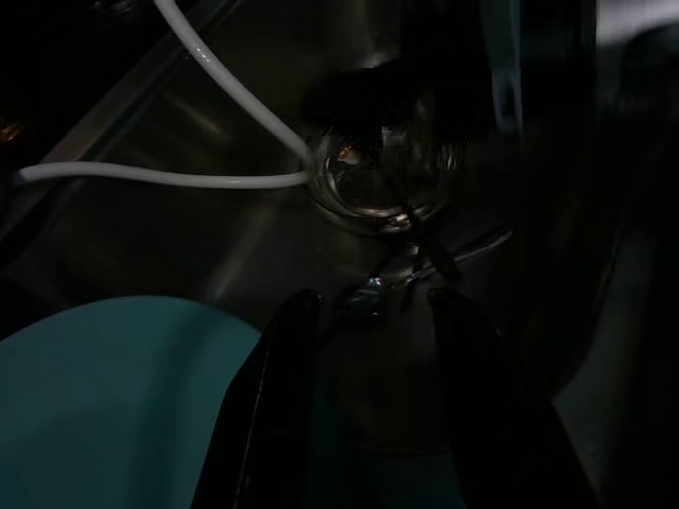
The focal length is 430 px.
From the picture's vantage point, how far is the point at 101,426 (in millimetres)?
137

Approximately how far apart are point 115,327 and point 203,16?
34.3 cm

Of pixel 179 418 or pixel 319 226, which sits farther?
pixel 319 226

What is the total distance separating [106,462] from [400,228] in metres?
0.315

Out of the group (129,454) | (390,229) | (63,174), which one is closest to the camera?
(129,454)

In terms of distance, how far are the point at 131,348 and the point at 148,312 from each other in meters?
0.013

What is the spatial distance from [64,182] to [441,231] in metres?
0.305

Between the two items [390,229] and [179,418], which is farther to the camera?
[390,229]

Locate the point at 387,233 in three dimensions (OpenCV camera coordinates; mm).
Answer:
(43, -17, 408)

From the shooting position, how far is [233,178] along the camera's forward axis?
1.177 ft

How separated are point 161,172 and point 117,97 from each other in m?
0.074

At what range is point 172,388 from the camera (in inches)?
5.33

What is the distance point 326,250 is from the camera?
42.5 centimetres

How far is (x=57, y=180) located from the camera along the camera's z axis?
30.1 cm

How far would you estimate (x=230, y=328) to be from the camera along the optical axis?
13.6 cm

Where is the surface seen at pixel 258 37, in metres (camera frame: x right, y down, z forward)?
(-0.082, -0.210, 0.422)

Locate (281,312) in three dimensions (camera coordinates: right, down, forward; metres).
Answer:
(-0.013, 0.013, 0.092)

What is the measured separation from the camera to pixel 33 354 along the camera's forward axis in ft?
0.499

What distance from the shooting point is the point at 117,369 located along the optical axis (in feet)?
0.468

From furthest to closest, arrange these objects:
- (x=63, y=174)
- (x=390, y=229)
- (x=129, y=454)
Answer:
(x=390, y=229) → (x=63, y=174) → (x=129, y=454)

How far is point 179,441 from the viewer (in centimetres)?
12.8

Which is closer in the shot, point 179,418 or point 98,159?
point 179,418

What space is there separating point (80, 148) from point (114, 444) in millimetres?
260
